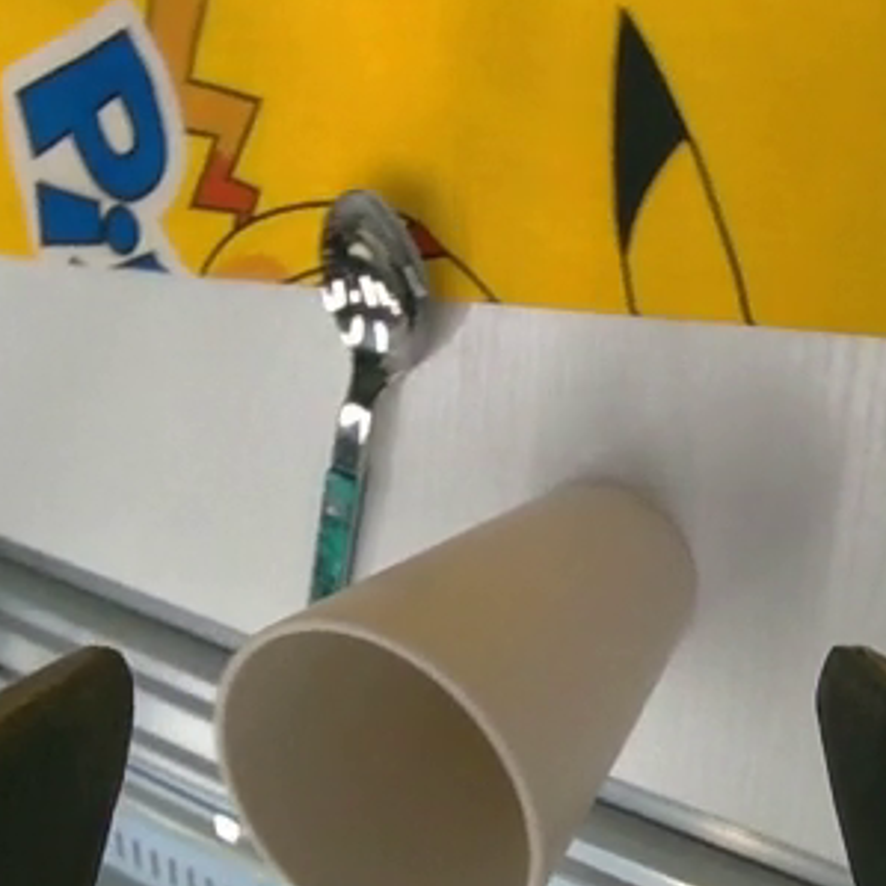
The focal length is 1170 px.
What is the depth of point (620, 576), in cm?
30.4
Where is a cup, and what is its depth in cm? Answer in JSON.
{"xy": [425, 730], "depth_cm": 31.4}
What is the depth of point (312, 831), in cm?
28.6
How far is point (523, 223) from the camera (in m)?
0.327
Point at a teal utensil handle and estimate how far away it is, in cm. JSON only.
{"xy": [339, 520], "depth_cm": 39.1}
